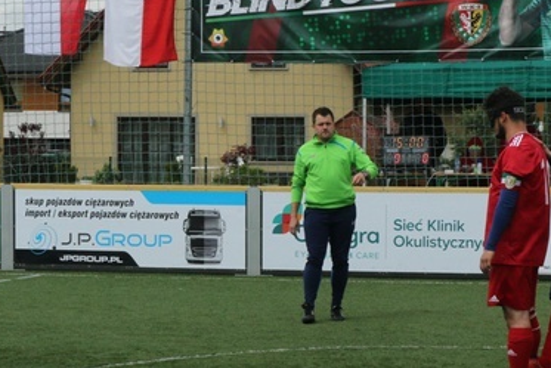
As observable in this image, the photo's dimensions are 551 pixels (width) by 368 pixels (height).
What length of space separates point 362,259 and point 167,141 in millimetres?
3141

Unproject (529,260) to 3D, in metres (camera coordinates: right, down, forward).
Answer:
(1.50, 0.45, 8.60)

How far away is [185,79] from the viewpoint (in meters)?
18.7

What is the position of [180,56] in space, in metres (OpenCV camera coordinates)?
(-1.23, -1.65, 18.87)

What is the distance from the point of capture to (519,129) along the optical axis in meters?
8.68

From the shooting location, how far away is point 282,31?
1863cm

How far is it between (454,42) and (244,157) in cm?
348

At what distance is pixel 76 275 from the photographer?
59.6 feet

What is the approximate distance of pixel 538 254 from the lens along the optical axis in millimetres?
8638

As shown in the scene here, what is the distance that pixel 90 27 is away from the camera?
18965mm

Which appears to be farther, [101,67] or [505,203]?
[101,67]

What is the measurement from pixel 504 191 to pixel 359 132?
11.4 metres

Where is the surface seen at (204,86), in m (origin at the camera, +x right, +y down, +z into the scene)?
(-0.93, -1.28, 19.04)

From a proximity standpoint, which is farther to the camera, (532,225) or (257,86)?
(257,86)

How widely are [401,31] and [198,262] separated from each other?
12.7 ft

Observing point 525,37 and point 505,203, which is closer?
point 505,203

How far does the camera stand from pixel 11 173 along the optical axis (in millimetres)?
19363

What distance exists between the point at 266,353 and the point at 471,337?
6.84 feet

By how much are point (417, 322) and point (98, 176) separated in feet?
23.8

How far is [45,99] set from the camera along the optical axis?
844 inches

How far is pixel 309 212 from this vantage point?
1378cm
